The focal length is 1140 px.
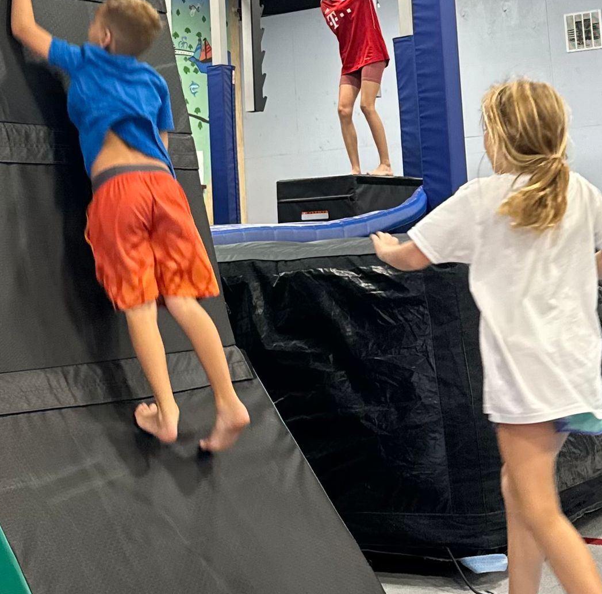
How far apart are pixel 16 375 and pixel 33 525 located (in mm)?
376

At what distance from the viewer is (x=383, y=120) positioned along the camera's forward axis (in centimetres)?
1307

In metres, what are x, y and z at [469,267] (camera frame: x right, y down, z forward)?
(0.50, -0.09, 3.40)

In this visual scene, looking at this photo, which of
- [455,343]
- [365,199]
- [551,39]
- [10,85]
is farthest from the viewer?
[551,39]

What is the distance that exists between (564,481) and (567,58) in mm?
9192

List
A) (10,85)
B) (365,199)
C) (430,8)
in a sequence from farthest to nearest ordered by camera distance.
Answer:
(365,199), (430,8), (10,85)

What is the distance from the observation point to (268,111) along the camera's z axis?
533 inches

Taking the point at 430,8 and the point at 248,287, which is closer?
the point at 248,287

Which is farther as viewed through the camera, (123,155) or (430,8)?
(430,8)

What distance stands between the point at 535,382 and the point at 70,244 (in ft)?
3.92

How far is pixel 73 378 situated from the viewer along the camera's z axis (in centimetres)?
267

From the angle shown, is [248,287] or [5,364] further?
[248,287]

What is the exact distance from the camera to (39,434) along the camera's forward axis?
251 centimetres

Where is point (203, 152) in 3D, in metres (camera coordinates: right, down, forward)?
(-1.08, -1.60, 12.48)

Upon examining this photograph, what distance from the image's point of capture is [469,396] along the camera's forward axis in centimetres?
347

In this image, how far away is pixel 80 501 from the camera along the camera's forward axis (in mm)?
2466

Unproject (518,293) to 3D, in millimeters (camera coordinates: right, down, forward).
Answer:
(433, -8, 2300)

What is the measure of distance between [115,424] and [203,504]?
28cm

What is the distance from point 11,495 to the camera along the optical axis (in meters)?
2.36

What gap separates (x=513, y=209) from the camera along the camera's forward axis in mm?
2265

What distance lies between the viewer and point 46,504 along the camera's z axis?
94.6 inches

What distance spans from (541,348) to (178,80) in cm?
148

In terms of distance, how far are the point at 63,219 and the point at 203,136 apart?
9936mm
